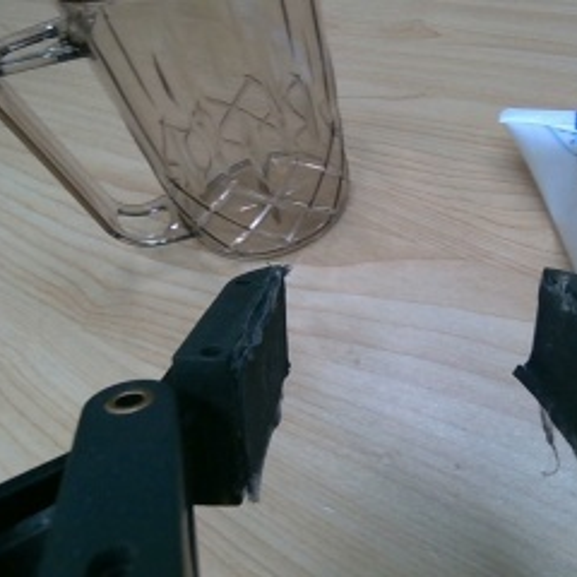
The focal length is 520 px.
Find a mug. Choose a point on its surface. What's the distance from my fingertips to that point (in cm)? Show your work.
Where the fingertips would meet: pixel (410, 318), depth ≈ 11.2 cm
Mug: pixel (212, 66), depth ≈ 14.3 cm
Forward = object depth - fingertip depth = 14.3 - 11.2 = 3.1 cm
Right of the fingertips ≈ -5.2 cm
Down from the fingertips ≈ -6.7 cm
Total distance = √(forward² + right² + down²) = √(3.1² + (-5.2)² + (-6.7)²) = 9.0 cm
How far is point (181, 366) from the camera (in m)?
0.071
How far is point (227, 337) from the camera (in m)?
0.076
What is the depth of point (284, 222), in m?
0.193
